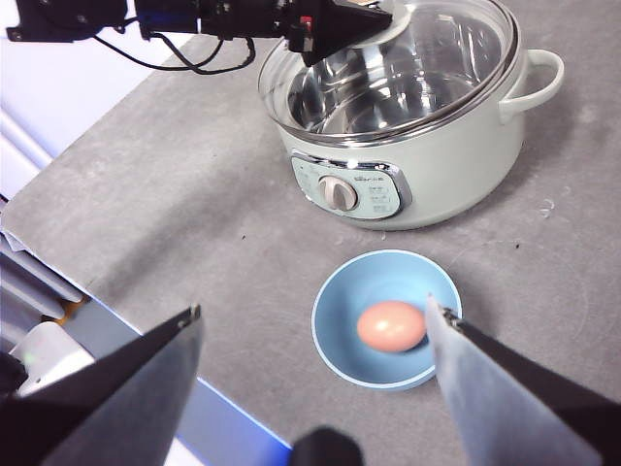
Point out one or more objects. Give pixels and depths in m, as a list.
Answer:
- egg [392,325]: 0.352 m

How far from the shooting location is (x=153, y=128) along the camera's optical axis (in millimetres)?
752

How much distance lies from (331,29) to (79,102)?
130.2 centimetres

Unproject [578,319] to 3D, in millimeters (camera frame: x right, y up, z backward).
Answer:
(209, -71, -354)

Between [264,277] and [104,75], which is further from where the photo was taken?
[104,75]

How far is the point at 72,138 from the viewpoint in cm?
144.5

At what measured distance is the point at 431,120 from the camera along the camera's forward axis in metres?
0.345

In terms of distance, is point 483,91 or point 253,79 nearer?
point 483,91

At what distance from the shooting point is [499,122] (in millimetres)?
370

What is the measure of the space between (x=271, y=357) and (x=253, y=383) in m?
0.028

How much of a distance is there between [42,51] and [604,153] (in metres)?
1.464

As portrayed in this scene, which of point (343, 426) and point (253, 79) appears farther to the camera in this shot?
point (253, 79)

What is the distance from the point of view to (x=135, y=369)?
8.9 cm

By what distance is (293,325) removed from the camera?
0.434 m

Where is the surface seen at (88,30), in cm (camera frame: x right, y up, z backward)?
(-17.6, 15.4, -33.6)

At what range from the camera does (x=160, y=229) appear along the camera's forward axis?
585 mm

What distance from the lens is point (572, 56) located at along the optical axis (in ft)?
1.755
